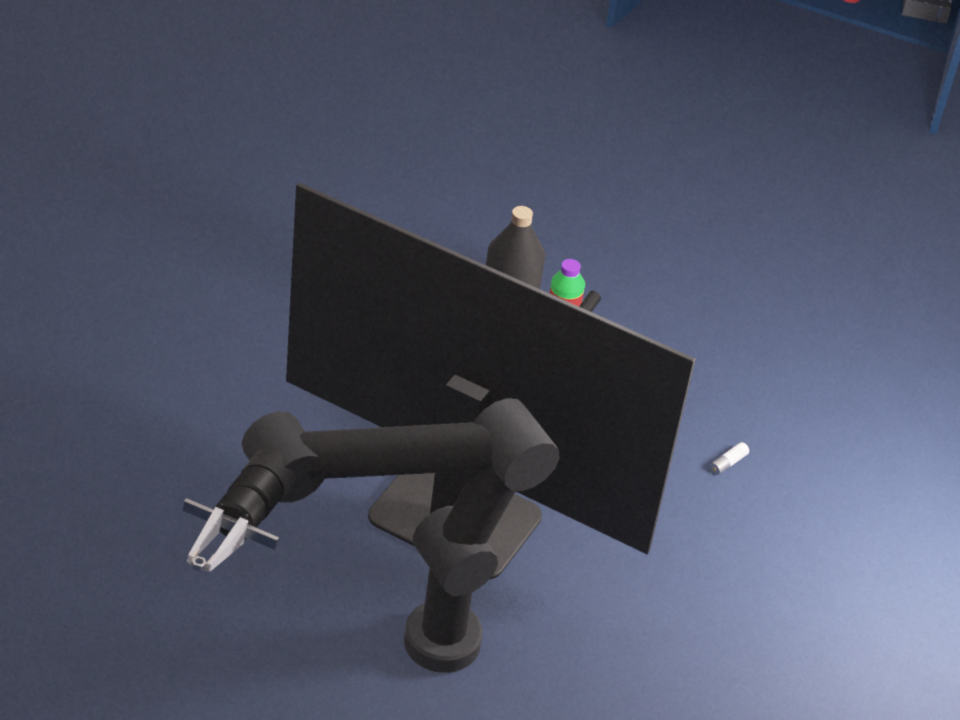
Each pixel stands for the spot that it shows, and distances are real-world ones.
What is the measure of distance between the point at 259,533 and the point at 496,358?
0.448 metres

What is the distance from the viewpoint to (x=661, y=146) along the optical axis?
373.3cm

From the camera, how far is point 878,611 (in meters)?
2.966

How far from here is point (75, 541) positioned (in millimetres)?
2908

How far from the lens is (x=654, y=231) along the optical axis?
3.551m

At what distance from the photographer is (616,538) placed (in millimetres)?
2859

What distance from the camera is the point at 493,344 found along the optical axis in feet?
9.053

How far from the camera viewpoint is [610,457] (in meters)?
2.772

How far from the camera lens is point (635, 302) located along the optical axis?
3.409 m

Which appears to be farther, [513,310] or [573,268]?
[573,268]

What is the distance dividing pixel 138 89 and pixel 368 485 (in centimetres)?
104.2

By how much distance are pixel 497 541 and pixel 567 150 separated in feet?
3.192

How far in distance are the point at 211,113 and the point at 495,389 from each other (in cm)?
110.6

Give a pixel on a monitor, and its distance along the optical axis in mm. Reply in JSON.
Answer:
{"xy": [472, 350], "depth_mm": 2787}

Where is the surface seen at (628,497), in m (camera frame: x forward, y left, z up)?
(2.799, -0.203, -0.188)

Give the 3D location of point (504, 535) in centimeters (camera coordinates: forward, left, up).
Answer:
(298.6, -3.6, -25.6)

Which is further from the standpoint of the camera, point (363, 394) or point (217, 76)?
point (217, 76)
